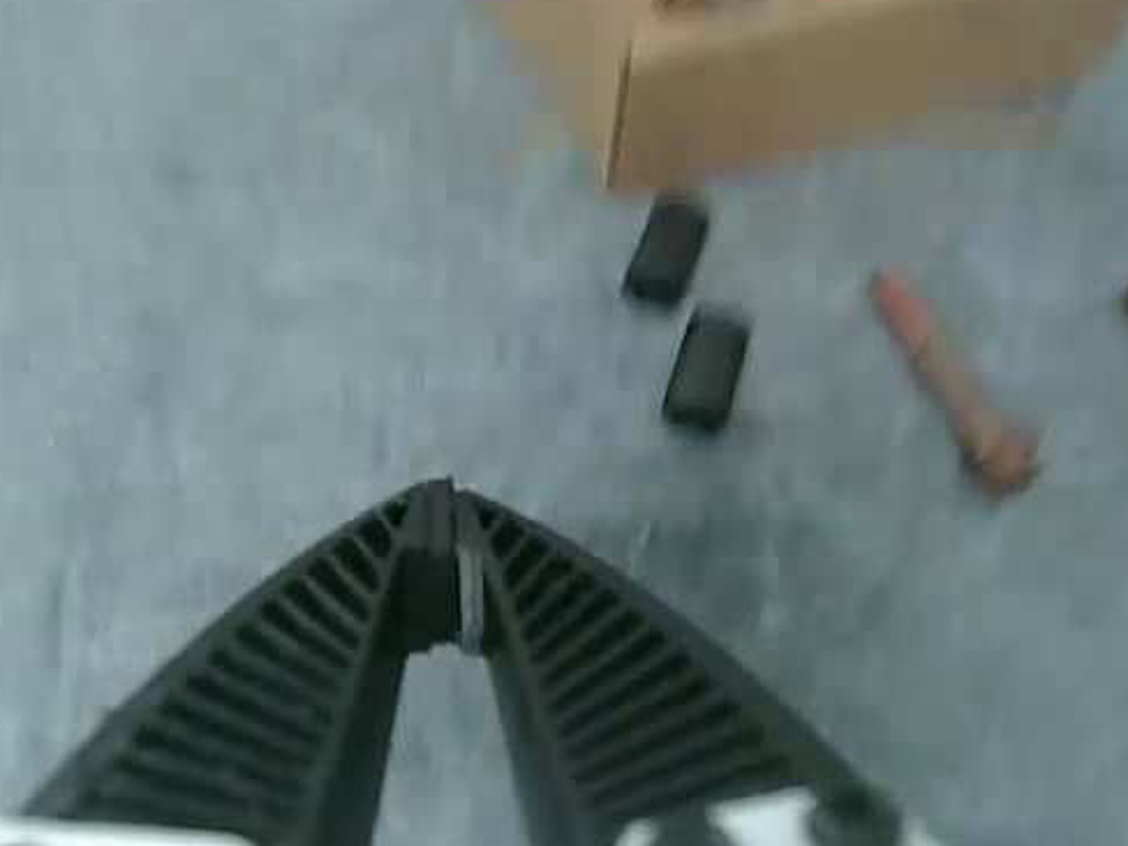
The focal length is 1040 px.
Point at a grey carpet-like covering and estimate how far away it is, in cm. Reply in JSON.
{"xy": [188, 243], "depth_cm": 32.4}
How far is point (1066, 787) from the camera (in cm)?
24.4
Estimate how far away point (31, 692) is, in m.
0.249
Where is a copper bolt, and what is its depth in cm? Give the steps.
Location: (999, 449)
Endpoints: (872, 289), (1028, 484)
Size in pixels = sqrt((1028 - 872)**2 + (484 - 289)**2) = 250 px
Physical size ~ 7.3 cm
Distance = focal length * physical size / size in pixels = 1040 * 7.3 / 250 = 30.4 cm
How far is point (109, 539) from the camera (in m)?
0.270
